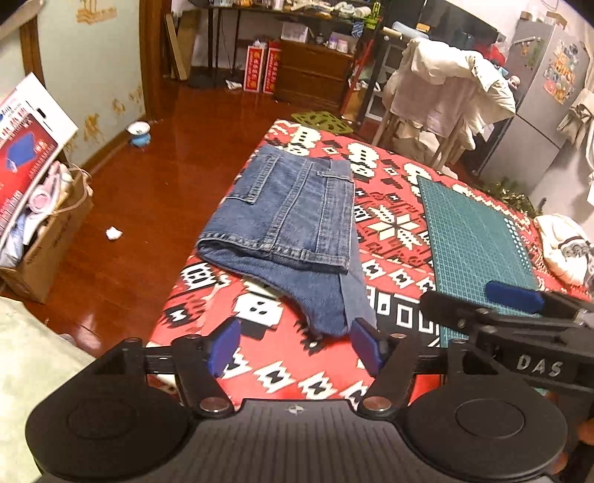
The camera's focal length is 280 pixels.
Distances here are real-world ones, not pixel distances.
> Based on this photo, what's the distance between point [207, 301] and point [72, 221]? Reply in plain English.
The vector from point [207, 301] to point [72, 221] has a length of 900 mm.
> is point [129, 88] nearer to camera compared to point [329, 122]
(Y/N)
Y
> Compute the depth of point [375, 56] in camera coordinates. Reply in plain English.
Point [375, 56] has a depth from the camera of 1274 mm.
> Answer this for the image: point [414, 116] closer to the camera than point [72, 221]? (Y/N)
N
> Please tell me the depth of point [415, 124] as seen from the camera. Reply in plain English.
In camera coordinates, point [415, 124] has a depth of 1532 mm.
